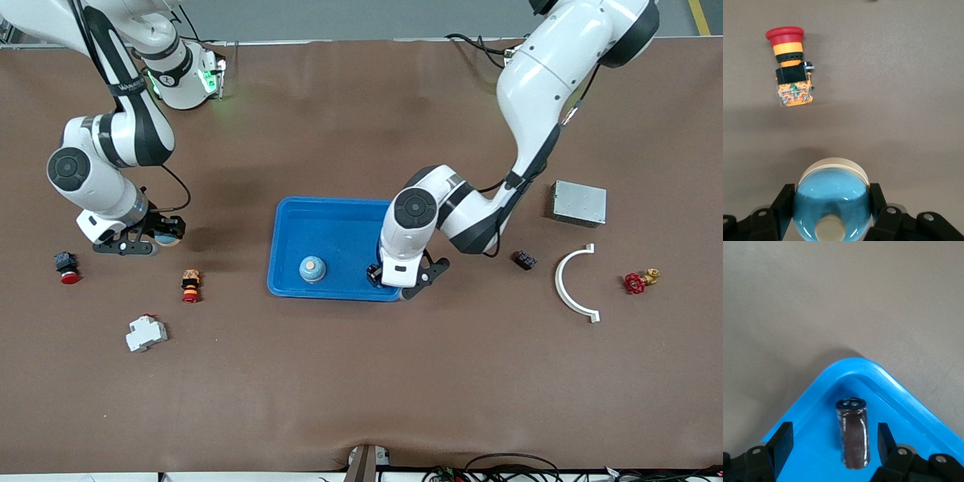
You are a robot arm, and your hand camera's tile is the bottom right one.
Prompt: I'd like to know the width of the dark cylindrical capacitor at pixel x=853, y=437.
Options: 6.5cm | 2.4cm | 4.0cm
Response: 2.4cm

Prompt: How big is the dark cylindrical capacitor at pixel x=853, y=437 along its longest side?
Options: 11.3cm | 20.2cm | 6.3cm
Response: 6.3cm

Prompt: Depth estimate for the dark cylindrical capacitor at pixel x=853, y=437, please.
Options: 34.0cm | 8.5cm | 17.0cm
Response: 17.0cm

